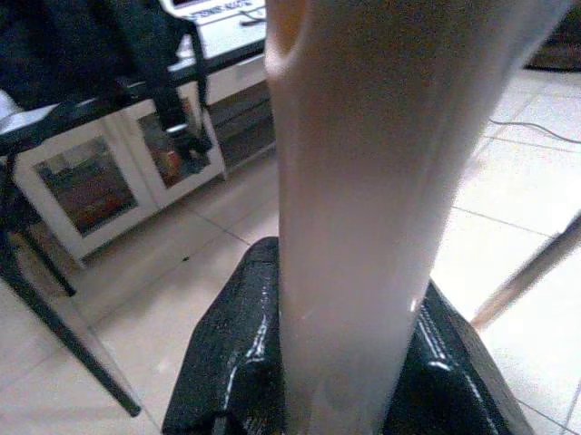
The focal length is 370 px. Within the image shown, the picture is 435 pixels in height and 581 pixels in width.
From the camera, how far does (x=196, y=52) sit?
599 mm

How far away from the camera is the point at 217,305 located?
0.07m

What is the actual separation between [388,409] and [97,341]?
3.606 feet

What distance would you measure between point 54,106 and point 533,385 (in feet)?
3.21

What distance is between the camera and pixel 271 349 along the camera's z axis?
2.31 inches

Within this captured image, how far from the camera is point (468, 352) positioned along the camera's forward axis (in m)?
0.06

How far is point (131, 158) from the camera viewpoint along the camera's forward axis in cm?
118.0

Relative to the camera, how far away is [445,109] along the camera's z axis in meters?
0.05

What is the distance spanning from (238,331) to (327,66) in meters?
0.04

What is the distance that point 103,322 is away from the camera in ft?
3.36

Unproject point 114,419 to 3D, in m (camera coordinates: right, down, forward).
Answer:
(-0.397, 0.451, 0.824)

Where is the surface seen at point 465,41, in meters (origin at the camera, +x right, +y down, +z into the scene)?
(0.021, -0.022, 0.045)

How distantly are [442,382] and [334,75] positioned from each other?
4.7 cm

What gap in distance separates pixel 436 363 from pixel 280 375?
25 mm

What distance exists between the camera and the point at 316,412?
6.1 centimetres

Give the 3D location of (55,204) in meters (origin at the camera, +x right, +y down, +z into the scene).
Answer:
(-0.691, -0.039, 1.077)

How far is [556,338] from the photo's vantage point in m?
0.80
